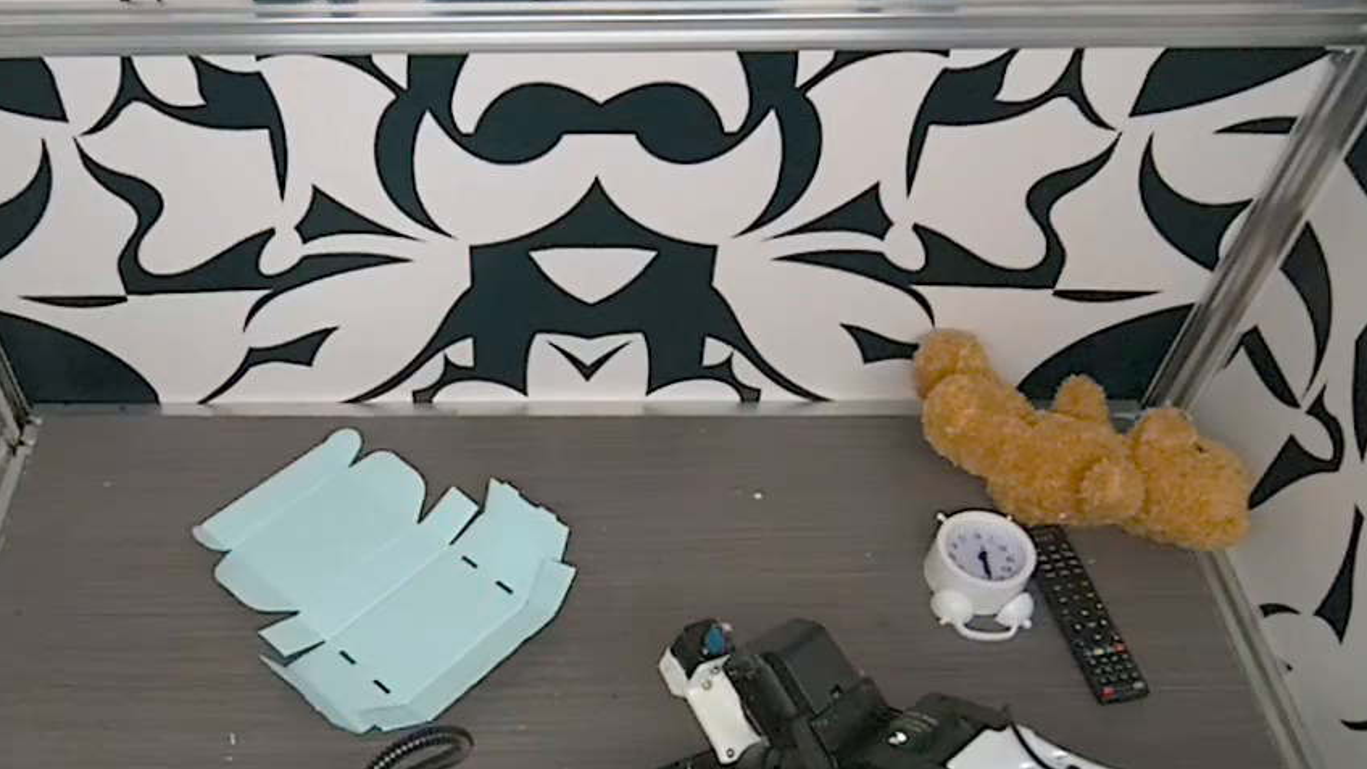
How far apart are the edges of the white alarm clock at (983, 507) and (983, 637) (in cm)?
12.4
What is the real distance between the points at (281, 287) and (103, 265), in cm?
16.5
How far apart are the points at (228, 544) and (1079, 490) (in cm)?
76.0
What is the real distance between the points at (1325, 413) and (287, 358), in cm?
95.7
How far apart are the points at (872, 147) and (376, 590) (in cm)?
58.6
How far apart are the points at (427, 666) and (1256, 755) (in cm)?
69.7
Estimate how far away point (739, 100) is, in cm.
103.4
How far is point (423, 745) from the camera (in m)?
0.601
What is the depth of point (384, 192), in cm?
110.1
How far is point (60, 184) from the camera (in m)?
1.077
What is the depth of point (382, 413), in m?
1.278
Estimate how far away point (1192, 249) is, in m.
1.163
